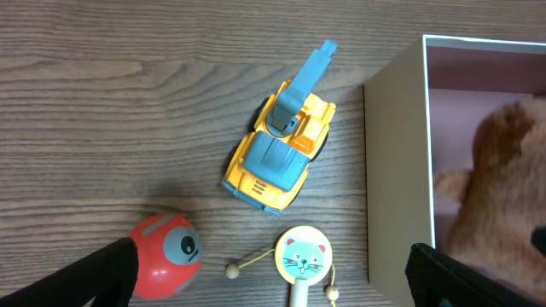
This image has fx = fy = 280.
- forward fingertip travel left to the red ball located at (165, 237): 73mm
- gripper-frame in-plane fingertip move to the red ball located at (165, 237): left 73mm, down 62mm
